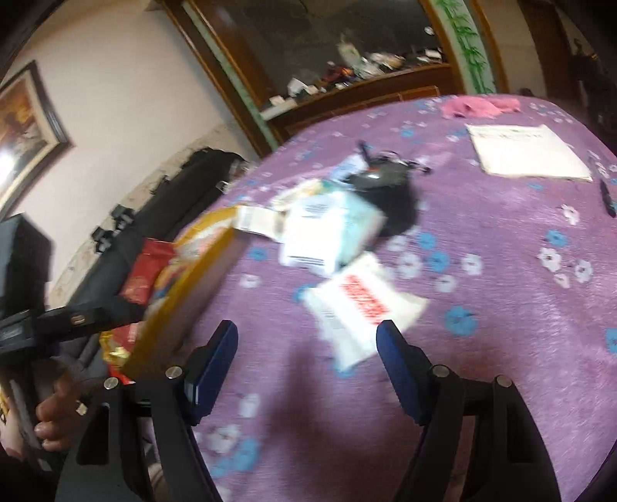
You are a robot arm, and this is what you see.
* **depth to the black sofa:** 1184 mm
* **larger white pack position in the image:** <328, 232>
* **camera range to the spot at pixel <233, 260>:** 319 mm
